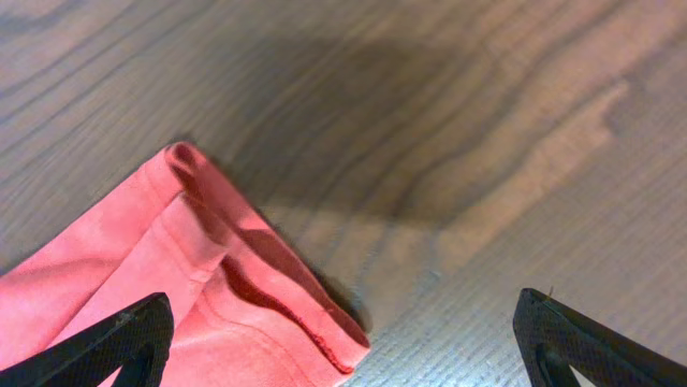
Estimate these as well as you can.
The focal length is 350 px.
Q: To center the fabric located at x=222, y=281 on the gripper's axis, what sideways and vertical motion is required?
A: Move 2.1 in to the left and 1.2 in down.
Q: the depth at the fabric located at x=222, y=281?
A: I'd estimate 6.2 in.
